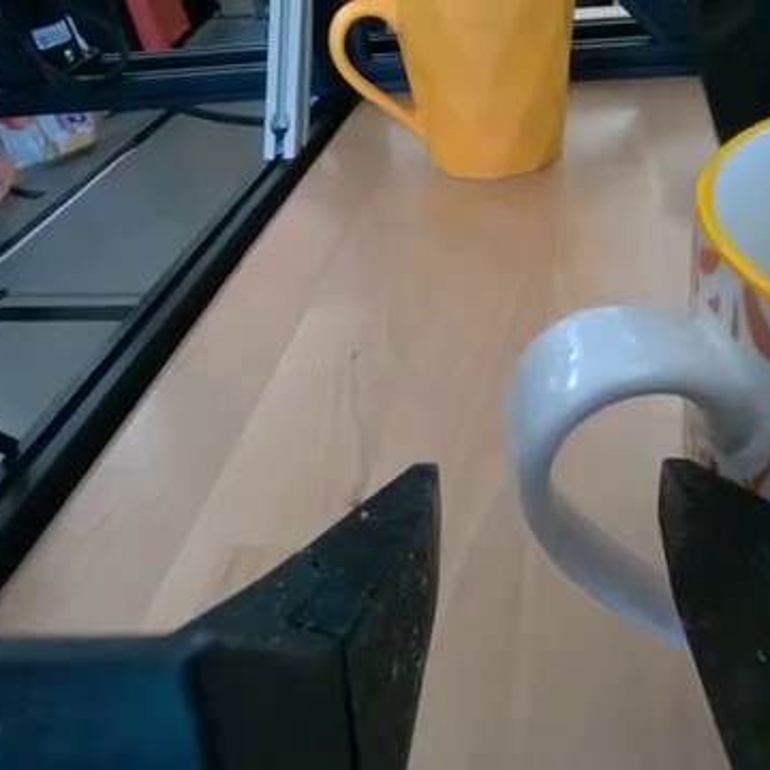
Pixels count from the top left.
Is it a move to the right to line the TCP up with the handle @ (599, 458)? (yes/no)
Yes.

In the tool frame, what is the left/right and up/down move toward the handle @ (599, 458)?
Right 2.3 centimetres, then down 3.6 centimetres.

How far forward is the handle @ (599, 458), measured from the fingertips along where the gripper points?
Around 8.7 centimetres.

